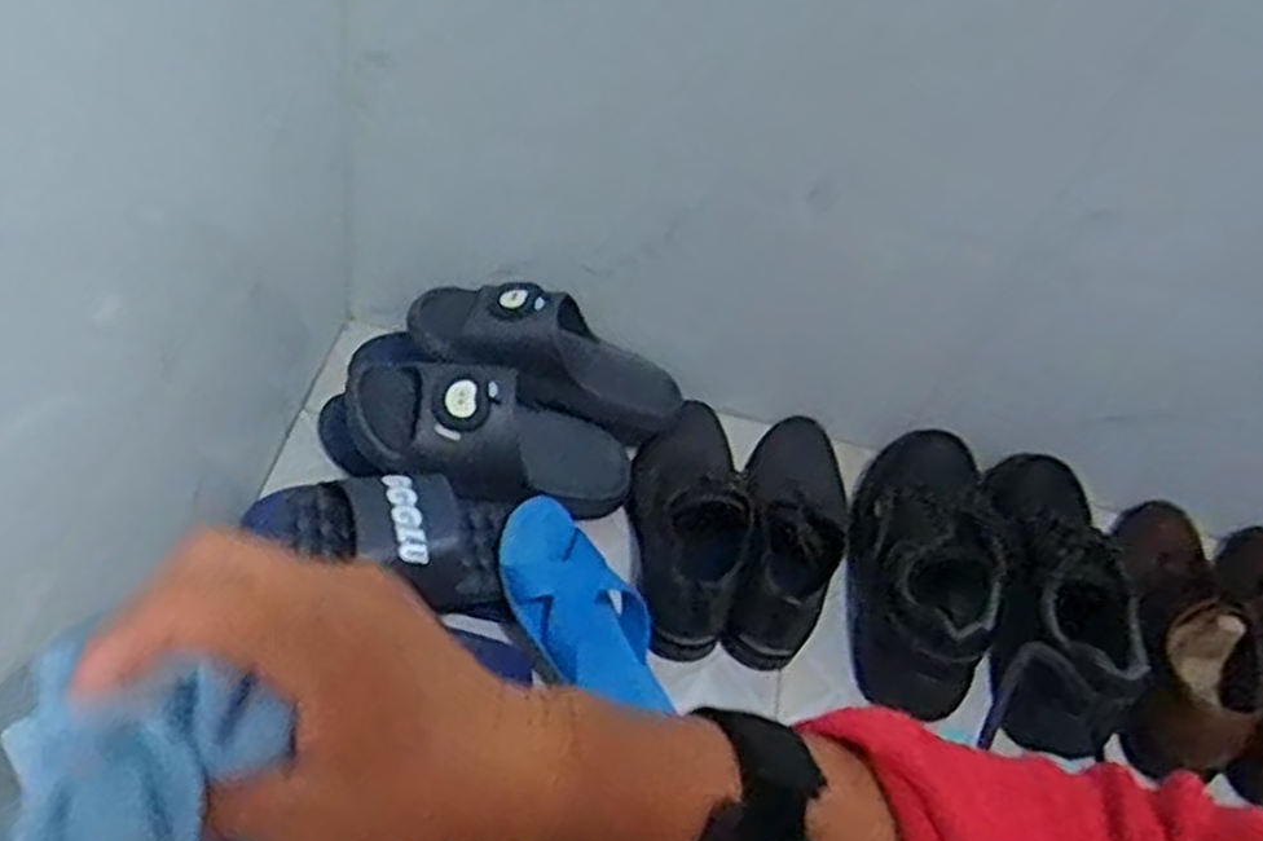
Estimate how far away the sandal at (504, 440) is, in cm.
93.1
